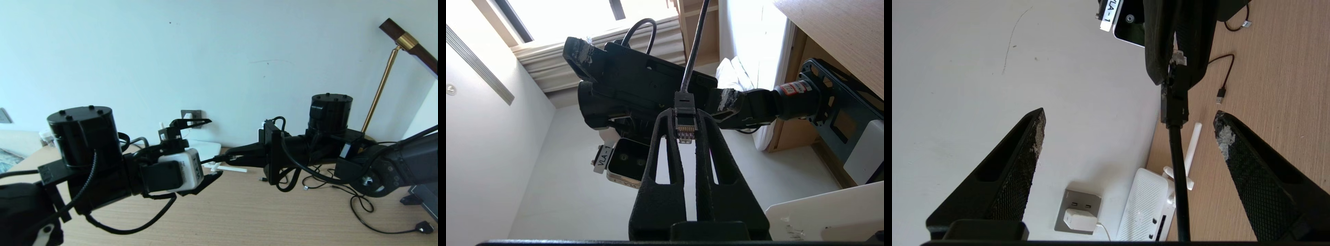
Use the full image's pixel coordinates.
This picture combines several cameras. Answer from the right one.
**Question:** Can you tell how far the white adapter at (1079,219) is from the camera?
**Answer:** about 45.7 centimetres

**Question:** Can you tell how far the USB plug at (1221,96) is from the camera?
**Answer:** about 43.0 centimetres

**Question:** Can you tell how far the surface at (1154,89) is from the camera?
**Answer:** about 61.0 centimetres

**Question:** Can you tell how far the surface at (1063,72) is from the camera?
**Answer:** about 50.6 centimetres

